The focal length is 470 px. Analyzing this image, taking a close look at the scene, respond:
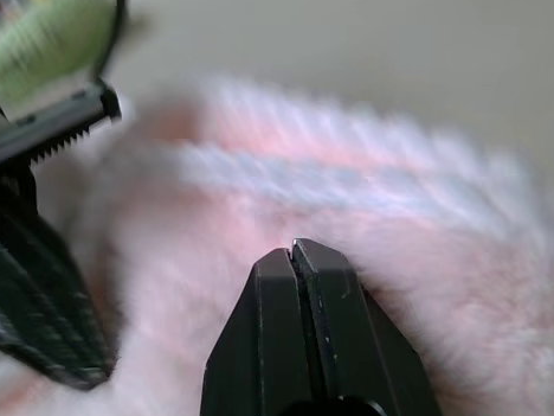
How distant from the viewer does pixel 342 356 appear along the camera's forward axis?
0.204ft

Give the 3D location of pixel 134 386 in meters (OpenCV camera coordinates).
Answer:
(-0.030, 0.038, 0.095)

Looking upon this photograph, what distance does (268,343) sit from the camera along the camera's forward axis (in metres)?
0.063

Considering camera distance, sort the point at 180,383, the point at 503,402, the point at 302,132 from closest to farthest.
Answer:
the point at 503,402, the point at 180,383, the point at 302,132

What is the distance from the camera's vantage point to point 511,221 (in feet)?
0.260

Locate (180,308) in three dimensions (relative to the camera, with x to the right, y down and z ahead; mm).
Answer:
(-22, 23, 104)

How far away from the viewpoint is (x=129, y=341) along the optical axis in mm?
105

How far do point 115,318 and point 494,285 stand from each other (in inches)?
3.29

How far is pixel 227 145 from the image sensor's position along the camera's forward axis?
129 millimetres

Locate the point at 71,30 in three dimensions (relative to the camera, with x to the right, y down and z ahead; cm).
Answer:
(-16.9, -14.6, 38.2)

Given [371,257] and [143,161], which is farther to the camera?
[143,161]

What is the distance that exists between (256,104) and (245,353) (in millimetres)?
83

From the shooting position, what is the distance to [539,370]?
0.068 metres

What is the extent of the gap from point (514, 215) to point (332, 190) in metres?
0.035

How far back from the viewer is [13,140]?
0.133 meters

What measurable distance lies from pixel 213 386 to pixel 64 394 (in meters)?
0.063

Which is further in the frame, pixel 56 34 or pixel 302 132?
pixel 56 34

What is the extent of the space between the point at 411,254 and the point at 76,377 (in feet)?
0.250

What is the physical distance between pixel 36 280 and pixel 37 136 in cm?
4.9

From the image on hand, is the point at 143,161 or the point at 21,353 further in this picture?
the point at 143,161

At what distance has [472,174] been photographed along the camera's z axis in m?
0.089

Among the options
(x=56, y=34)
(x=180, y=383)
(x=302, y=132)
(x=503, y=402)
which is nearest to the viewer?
(x=503, y=402)

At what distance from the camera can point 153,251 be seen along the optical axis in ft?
0.387
